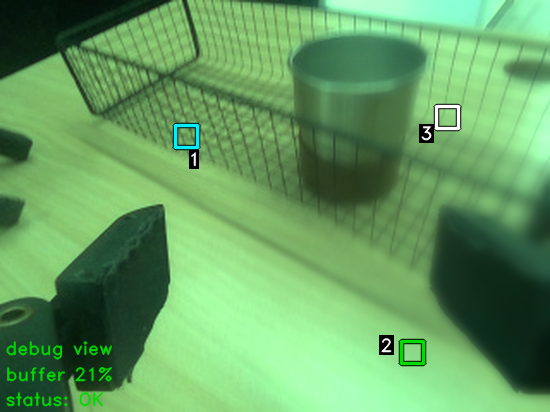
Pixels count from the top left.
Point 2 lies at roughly 0.18 m from the camera.
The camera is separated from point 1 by 0.33 m.
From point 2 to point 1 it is 0.25 m.
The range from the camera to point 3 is 0.31 m.
